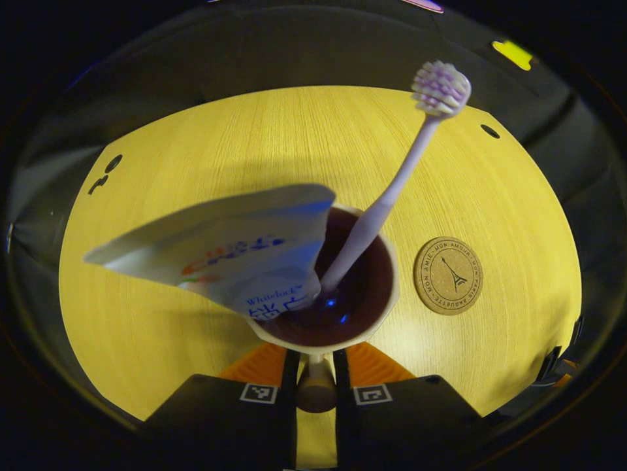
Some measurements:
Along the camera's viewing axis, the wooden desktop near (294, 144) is 10.1 in out.
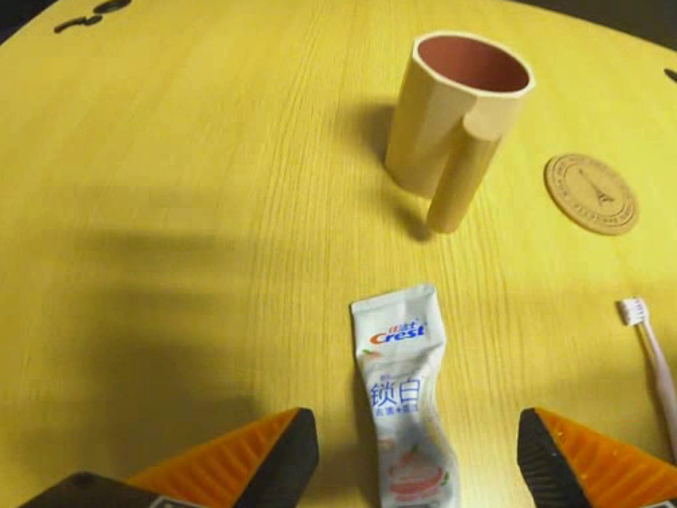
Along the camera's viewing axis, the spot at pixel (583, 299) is 10.1 in out.
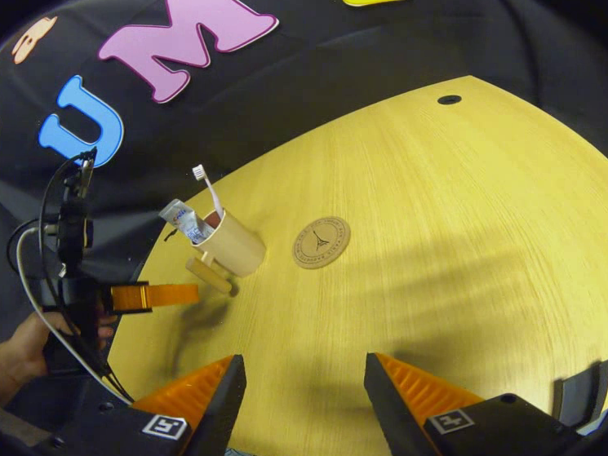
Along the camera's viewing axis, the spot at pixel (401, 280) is 9.9 in out.
